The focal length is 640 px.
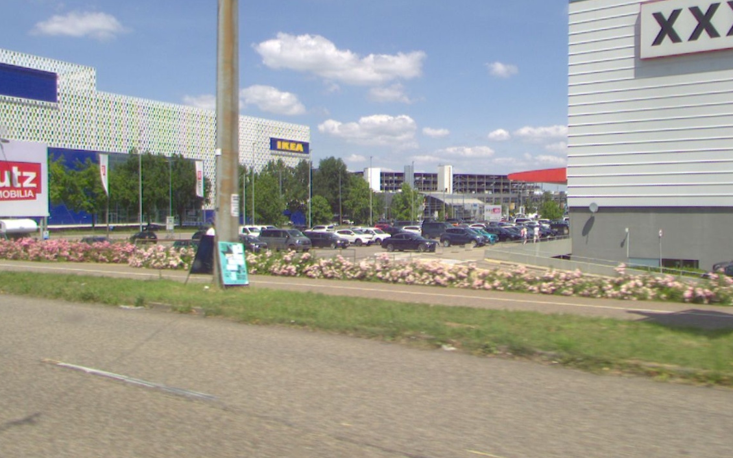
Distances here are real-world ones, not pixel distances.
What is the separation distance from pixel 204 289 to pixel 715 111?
47.8 metres

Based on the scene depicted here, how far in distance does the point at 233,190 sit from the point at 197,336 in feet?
15.3

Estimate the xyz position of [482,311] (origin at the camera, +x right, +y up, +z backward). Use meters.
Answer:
(1.84, -1.25, -9.99)

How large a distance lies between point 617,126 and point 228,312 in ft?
161

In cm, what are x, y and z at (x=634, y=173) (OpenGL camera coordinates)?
(2228, 441, -5185)

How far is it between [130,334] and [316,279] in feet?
23.6

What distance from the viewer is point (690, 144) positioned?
49346mm

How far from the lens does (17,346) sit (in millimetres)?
8136

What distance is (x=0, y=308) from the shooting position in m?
11.7

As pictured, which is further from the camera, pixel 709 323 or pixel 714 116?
pixel 714 116

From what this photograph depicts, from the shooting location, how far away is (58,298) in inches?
519

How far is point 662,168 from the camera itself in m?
50.6

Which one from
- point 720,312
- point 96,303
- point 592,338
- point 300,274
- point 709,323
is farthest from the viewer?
point 300,274

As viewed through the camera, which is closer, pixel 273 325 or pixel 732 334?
pixel 732 334

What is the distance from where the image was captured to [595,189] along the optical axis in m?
53.8

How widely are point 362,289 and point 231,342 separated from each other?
5.35 m

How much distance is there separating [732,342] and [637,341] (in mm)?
1068

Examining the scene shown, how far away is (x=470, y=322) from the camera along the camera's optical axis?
9.09 meters

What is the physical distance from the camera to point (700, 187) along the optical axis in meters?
49.0

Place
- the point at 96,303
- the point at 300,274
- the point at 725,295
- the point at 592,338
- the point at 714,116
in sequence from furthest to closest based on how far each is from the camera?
the point at 714,116, the point at 300,274, the point at 96,303, the point at 725,295, the point at 592,338

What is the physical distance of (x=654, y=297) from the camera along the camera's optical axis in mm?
11995

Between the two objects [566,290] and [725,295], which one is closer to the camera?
[725,295]

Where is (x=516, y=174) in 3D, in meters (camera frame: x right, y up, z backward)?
(13.85, 4.84, -57.93)
